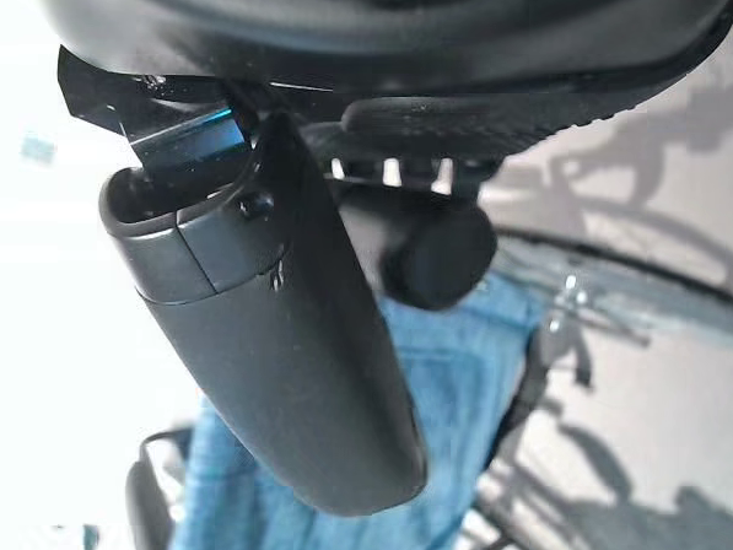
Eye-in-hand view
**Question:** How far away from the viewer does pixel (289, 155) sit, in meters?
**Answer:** Pixel (289, 155) sits 0.061 meters from the camera.

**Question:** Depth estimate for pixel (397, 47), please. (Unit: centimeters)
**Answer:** In this image, the depth of pixel (397, 47) is roughly 4.6 centimeters.

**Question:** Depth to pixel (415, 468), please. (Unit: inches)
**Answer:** Seen from the camera, pixel (415, 468) lies at a depth of 3.7 inches.

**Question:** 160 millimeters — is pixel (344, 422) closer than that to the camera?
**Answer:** Yep.

